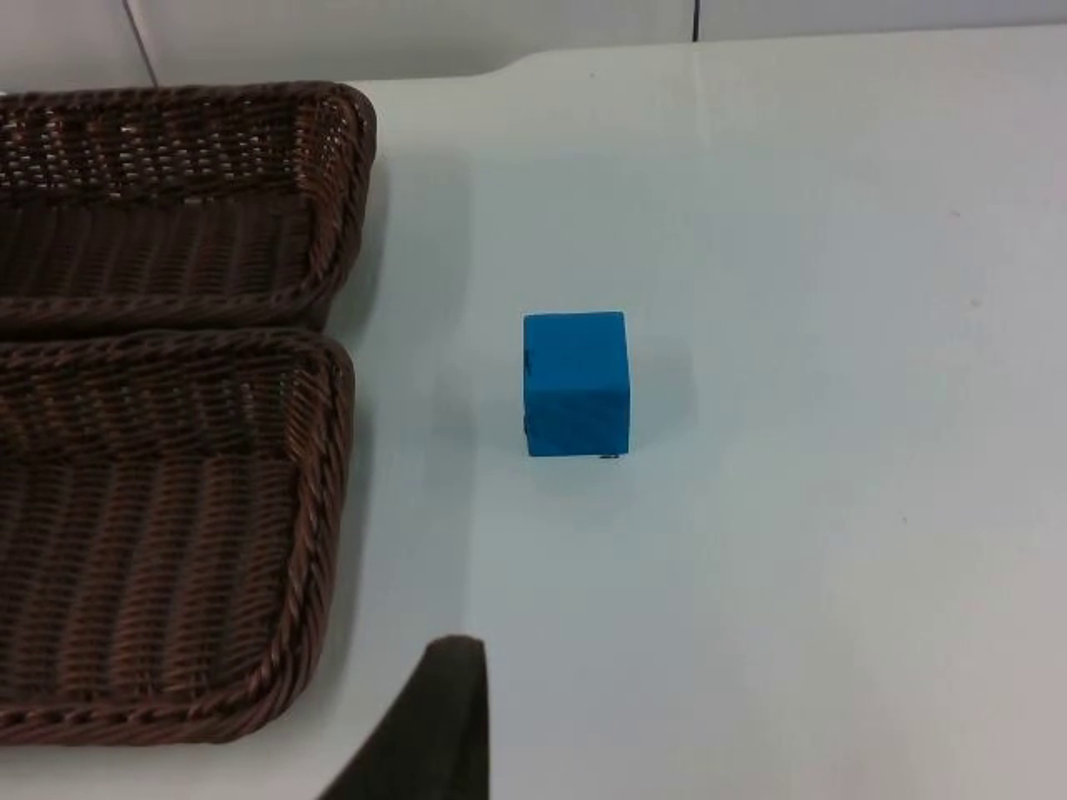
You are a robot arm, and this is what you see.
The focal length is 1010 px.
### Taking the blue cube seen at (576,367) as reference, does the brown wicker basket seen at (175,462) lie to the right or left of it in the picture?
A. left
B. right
A. left

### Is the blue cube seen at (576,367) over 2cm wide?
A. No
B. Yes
B. Yes

